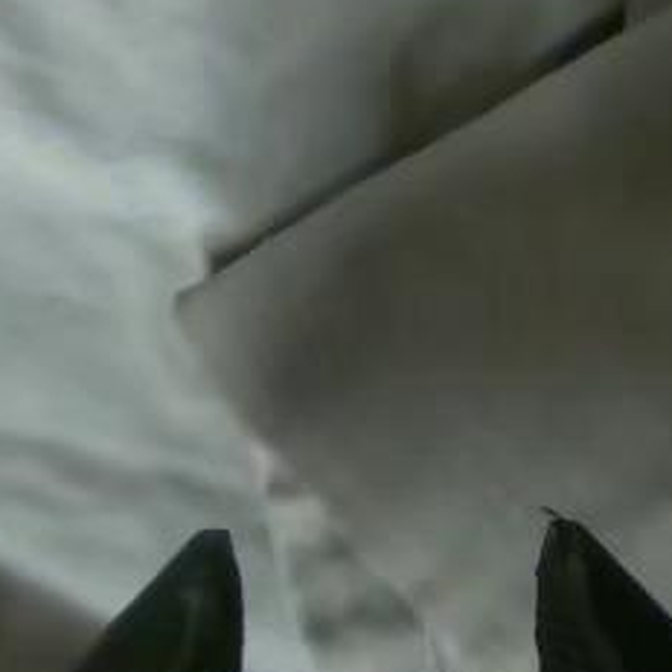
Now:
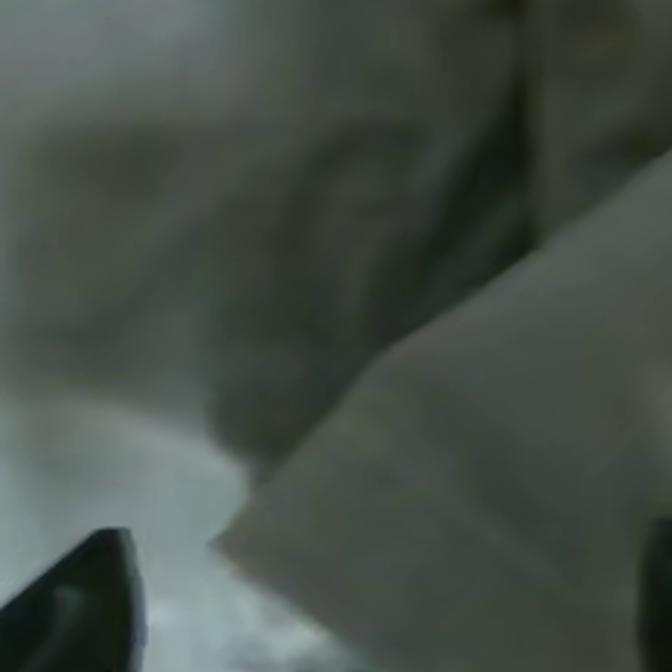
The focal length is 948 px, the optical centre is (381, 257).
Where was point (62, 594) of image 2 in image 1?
on the gripper
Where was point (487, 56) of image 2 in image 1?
out of view
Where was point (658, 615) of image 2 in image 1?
on the gripper
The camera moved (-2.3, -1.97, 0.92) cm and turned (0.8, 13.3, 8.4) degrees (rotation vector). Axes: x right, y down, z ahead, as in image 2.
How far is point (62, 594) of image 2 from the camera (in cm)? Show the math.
Same point in image 1: it moves with the camera, so can't triangulate
Depth by eye ~ 7.6 cm
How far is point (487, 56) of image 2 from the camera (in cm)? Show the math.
Same point in image 1: out of view, so can't triangulate
Depth by eye ~ 15.0 cm
